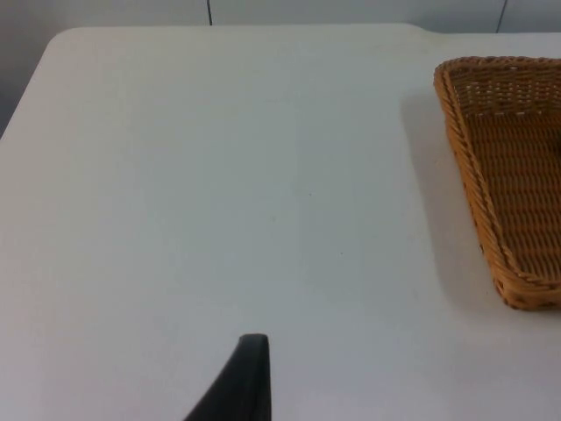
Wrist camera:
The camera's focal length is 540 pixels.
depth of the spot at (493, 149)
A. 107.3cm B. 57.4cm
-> B
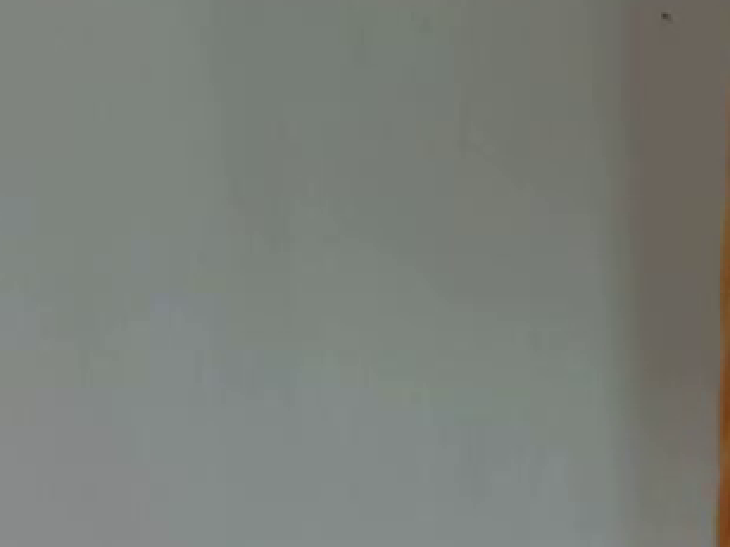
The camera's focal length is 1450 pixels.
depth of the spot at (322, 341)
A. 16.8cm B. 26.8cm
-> B
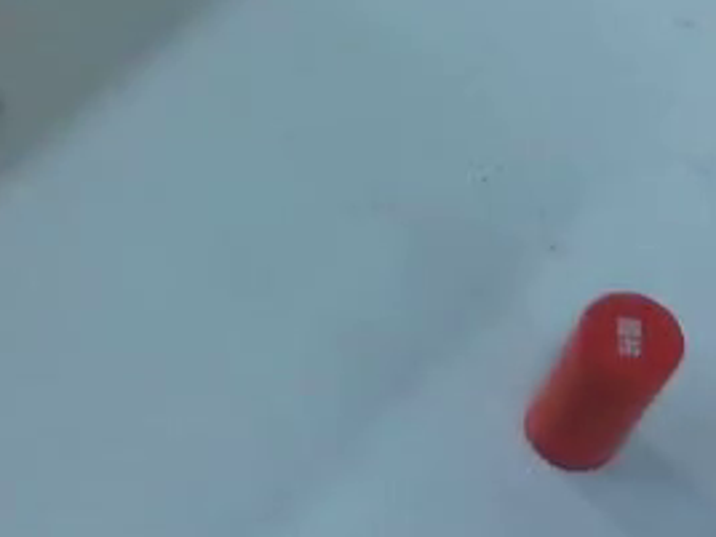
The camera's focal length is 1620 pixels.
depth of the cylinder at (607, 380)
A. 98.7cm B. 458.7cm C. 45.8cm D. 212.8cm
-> C
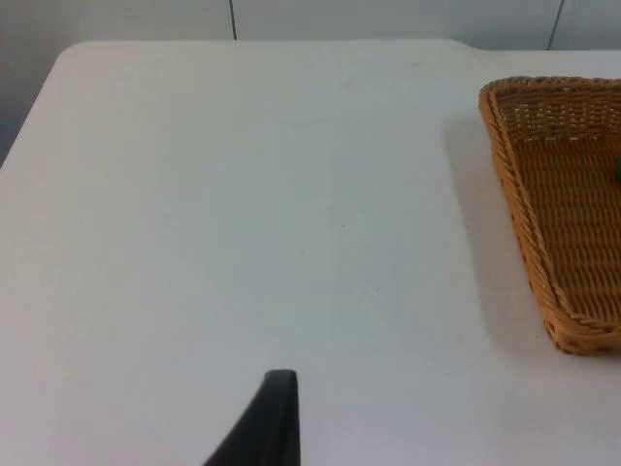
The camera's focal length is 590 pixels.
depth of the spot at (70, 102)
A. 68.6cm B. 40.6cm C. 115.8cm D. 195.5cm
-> A
